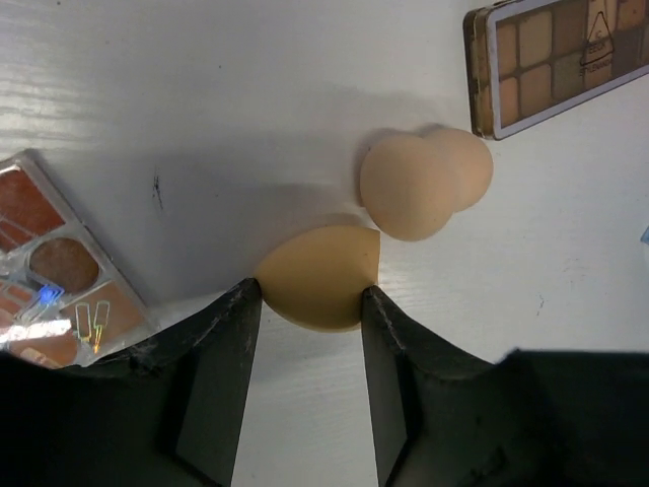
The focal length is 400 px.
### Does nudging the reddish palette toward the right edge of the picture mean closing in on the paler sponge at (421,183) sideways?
yes

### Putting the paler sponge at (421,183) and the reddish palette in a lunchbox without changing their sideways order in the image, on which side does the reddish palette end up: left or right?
left

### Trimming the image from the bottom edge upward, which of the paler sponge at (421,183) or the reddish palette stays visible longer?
the paler sponge

